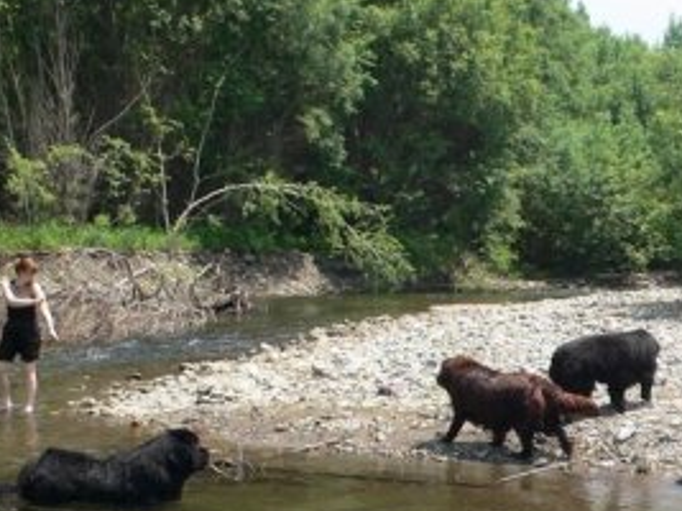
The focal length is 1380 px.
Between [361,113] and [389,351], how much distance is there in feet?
105

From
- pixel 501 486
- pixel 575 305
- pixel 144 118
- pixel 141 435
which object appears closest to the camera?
pixel 501 486

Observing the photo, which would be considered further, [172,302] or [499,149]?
[499,149]

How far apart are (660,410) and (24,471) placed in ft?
23.7

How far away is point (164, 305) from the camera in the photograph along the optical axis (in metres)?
30.7

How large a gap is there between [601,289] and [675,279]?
358 centimetres

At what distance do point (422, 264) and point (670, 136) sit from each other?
54.7ft

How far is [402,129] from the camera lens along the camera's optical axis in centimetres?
5199

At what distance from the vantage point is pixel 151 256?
37.6 metres

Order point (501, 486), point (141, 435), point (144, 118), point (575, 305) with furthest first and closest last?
point (144, 118), point (575, 305), point (141, 435), point (501, 486)

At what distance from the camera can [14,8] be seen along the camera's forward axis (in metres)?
42.2

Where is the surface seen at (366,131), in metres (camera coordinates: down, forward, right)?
(-4.67, 52.58, 1.01)

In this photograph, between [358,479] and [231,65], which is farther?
[231,65]

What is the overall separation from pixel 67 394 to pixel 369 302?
19.5m

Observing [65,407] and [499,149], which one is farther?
[499,149]

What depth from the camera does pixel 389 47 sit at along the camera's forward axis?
167 ft

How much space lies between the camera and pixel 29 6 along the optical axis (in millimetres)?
42752

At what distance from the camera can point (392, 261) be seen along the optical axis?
35.7 meters

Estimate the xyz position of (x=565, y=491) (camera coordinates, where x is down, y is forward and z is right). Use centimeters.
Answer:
(226, 1293, 215)

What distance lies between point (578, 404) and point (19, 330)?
7.42 meters

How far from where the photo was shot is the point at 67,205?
40.7 metres

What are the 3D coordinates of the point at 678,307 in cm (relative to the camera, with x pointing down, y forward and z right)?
(108, 2821, 703)

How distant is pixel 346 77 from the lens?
1859 inches
